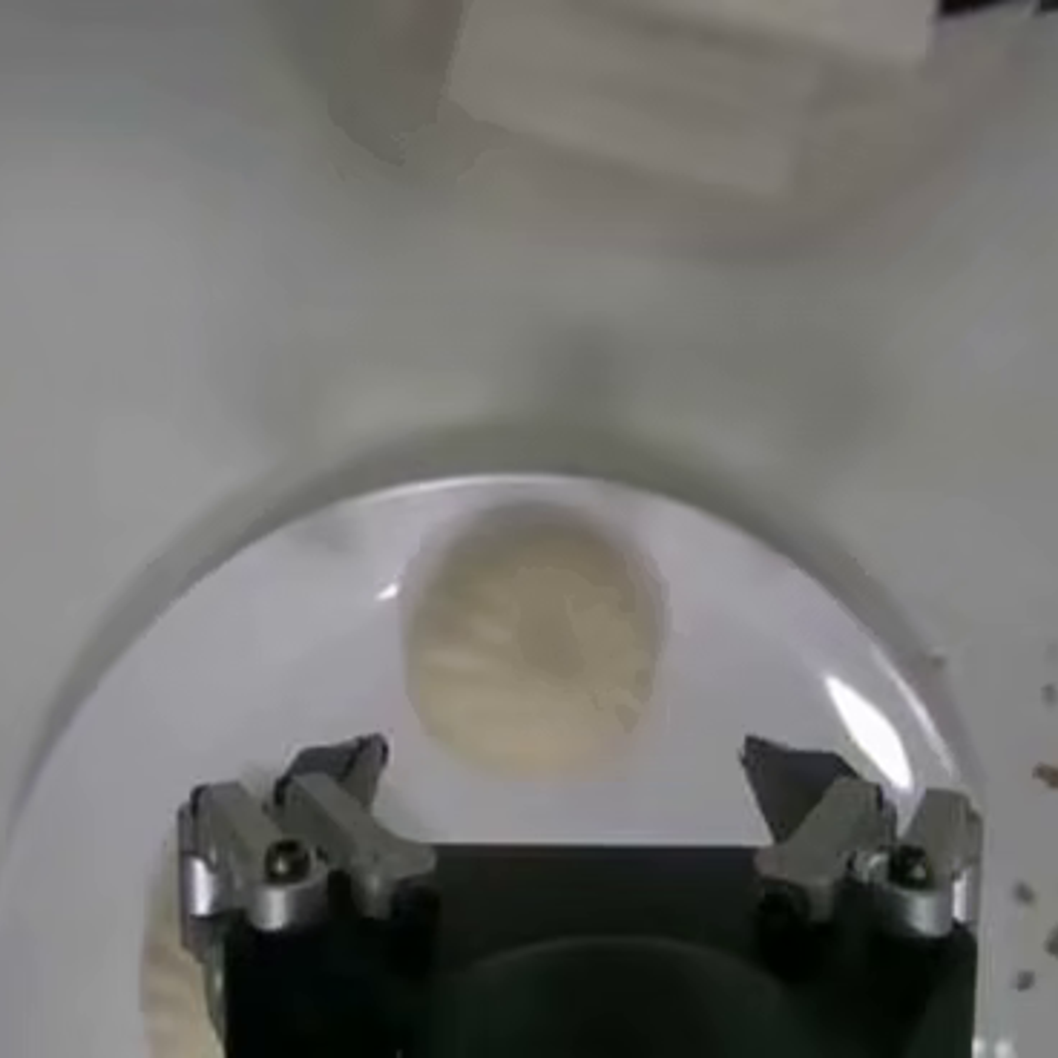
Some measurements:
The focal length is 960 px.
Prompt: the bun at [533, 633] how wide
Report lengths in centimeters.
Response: around 8.3 centimeters

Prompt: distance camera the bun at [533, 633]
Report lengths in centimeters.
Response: around 28.3 centimeters

